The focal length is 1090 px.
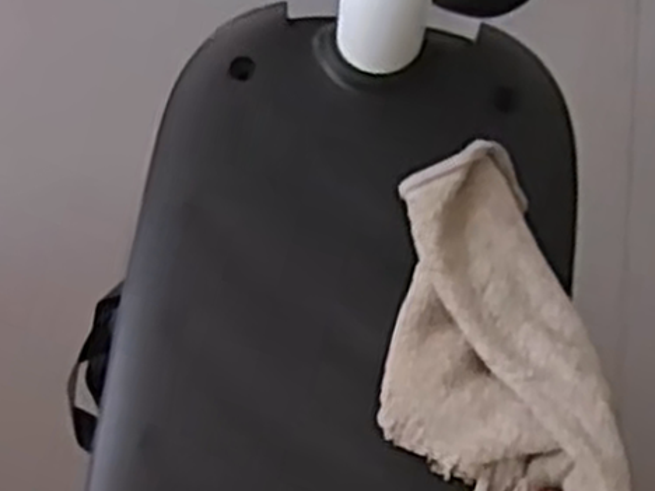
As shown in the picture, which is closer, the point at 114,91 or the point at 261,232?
the point at 261,232

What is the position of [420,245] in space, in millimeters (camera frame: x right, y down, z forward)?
(49, 0, 593)

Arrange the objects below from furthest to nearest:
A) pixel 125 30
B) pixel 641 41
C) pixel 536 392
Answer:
pixel 125 30, pixel 641 41, pixel 536 392

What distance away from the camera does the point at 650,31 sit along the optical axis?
1.064m

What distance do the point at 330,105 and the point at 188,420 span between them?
0.687ft

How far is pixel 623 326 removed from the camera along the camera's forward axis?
0.946 meters

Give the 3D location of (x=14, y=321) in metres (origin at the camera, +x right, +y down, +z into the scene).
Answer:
(-0.328, 0.080, 1.113)

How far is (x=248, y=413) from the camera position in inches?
24.27

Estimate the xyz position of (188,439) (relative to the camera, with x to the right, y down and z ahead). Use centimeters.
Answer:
(-7.8, 10.8, 60.0)

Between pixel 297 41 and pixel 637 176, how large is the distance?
444mm

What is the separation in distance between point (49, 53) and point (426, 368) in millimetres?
704

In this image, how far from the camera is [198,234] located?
619mm

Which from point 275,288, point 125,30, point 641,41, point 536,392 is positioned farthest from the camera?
point 125,30

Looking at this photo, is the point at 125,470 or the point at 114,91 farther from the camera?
the point at 114,91

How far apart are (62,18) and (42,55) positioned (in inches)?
1.80

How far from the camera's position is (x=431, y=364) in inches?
23.00

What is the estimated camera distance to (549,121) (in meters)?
0.669

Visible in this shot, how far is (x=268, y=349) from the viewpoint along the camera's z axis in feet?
2.056

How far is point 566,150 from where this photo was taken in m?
0.667

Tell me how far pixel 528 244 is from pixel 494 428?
106mm

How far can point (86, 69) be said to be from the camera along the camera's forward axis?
1.154 m

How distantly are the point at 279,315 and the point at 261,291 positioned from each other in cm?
1.7

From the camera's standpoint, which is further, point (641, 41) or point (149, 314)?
point (641, 41)
